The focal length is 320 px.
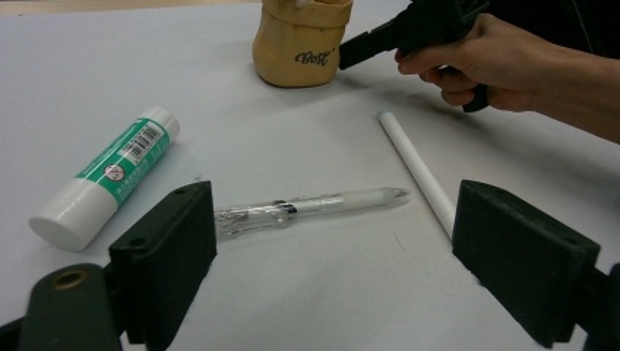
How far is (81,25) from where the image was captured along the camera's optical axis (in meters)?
0.32

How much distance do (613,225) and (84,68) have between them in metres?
0.44

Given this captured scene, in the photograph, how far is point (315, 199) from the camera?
0.20 m

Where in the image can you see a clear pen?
[307, 209]

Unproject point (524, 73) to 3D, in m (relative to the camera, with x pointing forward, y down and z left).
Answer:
(0.239, -0.077, -0.163)

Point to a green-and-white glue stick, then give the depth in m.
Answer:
(106,176), 0.161 m

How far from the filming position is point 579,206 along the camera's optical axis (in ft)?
0.83

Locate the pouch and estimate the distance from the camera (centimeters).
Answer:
(299, 44), 26.7 centimeters

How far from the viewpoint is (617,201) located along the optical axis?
26.9 centimetres

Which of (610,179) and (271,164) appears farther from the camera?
(610,179)

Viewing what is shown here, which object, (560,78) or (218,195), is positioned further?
(560,78)

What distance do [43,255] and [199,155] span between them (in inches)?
3.89

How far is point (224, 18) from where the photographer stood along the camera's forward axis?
0.40 meters

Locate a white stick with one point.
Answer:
[416, 167]

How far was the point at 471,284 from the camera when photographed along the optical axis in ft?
0.60

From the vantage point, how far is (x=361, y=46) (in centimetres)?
29.5

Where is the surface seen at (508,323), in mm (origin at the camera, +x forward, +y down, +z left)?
(169, 79, -106)

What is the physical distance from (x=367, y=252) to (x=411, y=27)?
18.5cm

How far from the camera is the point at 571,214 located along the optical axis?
0.24 m

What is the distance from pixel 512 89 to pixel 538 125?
123mm

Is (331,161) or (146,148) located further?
(331,161)
